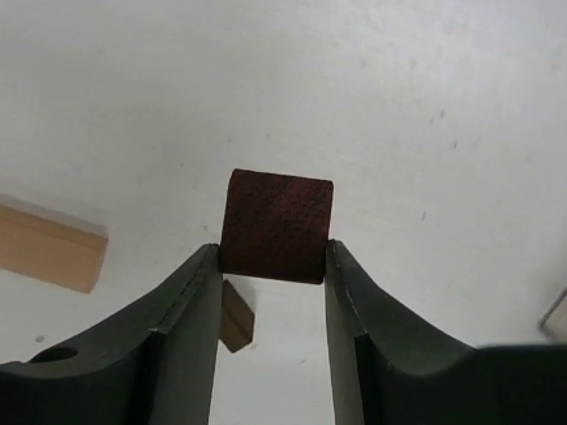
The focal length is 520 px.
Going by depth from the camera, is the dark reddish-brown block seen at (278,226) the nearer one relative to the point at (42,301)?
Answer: Yes.
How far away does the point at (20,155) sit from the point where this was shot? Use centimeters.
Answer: 28.1
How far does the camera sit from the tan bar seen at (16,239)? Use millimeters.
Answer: 281
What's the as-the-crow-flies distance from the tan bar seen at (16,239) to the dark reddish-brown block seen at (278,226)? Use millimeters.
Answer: 198
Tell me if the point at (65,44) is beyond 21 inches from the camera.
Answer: No.
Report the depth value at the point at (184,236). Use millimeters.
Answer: 297
